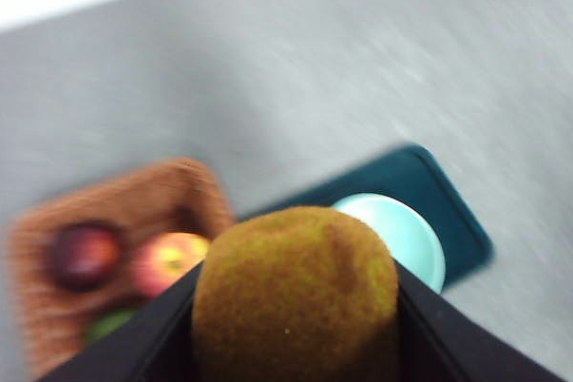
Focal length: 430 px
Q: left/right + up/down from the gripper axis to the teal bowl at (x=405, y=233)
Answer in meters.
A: To line the gripper up with the teal bowl at (x=405, y=233) in its own frame, it should move 0.113 meters to the right and 0.154 meters down.
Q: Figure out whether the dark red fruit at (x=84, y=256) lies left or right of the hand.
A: Confirmed: left.
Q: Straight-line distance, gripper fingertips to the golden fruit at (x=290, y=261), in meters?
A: The golden fruit at (x=290, y=261) is 0.034 meters away.
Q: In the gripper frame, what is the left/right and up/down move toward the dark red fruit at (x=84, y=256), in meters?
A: Go 0.188 meters to the left and 0.136 meters down.
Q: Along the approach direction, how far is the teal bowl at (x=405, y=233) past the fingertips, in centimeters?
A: 29.6 centimeters ahead.
